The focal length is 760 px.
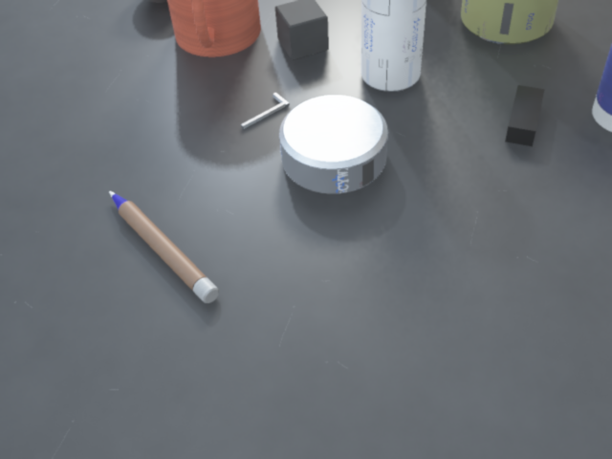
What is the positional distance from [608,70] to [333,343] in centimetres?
31.4

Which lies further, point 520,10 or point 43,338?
point 520,10

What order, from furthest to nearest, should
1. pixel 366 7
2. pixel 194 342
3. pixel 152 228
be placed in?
pixel 366 7
pixel 152 228
pixel 194 342

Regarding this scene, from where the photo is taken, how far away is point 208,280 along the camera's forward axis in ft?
1.748

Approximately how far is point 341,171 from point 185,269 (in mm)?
137

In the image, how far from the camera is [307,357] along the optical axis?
0.502 metres

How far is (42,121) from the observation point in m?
0.673

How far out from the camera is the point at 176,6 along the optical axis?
0.696 meters

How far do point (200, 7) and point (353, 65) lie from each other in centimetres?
15.0

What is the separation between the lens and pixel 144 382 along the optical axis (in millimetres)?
495

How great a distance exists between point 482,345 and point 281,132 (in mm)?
226

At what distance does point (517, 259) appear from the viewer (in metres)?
0.546

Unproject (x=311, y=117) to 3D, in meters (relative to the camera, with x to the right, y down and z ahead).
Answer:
(0.004, -0.089, 0.606)

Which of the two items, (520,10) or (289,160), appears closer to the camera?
(289,160)

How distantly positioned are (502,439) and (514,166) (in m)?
0.236

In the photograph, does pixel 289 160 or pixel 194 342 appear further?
pixel 289 160

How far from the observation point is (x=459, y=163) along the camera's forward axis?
24.15 inches

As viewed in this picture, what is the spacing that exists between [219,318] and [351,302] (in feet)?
0.300

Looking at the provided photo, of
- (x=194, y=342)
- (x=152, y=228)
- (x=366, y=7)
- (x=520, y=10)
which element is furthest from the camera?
(x=520, y=10)

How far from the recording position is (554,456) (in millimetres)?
449

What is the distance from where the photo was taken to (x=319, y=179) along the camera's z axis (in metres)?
0.582

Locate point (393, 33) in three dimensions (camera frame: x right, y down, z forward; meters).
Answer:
(0.072, -0.160, 0.626)

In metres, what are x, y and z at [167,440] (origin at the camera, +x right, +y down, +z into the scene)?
(-0.085, 0.129, 0.468)
